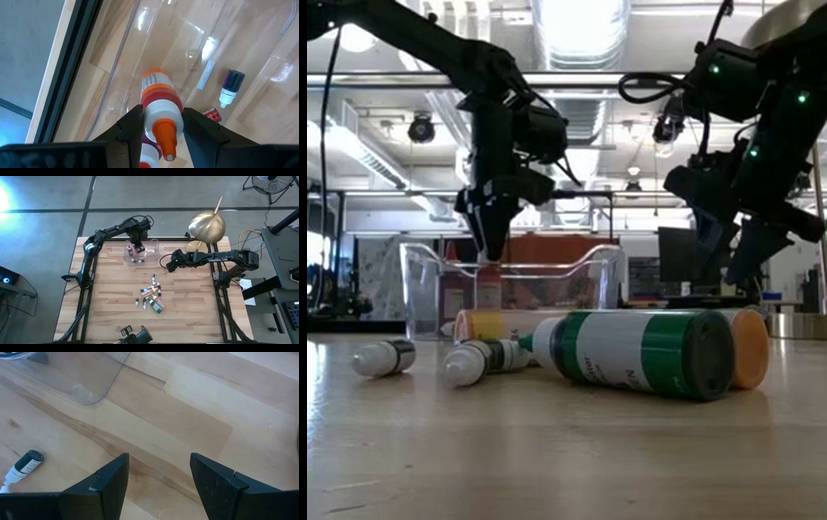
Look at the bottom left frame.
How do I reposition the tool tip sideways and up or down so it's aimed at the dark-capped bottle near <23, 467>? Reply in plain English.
The move is 15.5 centimetres left and 3.9 centimetres down.

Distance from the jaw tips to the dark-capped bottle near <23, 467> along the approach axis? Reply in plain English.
Roughly 5.4 centimetres.

